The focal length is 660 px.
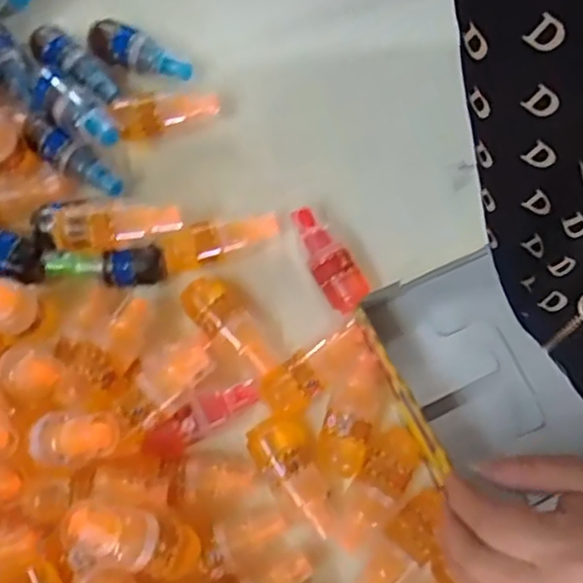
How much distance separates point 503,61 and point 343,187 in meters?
0.253

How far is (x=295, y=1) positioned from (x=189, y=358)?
0.299 m

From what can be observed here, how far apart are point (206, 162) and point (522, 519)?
31.3 centimetres

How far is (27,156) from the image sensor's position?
0.462 m

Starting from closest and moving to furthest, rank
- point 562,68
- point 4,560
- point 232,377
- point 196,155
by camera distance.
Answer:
point 562,68
point 4,560
point 232,377
point 196,155

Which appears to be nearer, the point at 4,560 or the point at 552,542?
the point at 552,542

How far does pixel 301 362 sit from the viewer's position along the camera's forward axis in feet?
1.381

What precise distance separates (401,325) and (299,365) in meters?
0.079

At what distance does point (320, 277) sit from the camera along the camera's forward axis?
43.5cm

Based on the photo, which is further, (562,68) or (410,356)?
(410,356)

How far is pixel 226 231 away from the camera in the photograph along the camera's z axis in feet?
1.450

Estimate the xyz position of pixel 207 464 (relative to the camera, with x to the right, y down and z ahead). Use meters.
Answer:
(-0.051, 0.106, 0.404)

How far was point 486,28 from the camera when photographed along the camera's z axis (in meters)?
0.220

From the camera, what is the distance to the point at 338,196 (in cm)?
47.7

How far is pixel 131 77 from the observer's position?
0.490 metres

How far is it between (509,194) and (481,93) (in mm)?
55

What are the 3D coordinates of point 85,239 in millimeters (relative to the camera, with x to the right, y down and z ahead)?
(-129, -32, 413)

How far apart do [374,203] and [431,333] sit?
0.103 m

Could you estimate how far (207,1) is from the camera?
51.8 cm

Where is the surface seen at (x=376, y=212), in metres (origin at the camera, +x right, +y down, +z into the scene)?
(0.062, -0.057, 0.474)

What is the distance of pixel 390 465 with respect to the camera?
15.83 inches

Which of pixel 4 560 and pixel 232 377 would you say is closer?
pixel 4 560

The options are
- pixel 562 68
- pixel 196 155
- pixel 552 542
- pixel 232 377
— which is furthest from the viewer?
pixel 196 155
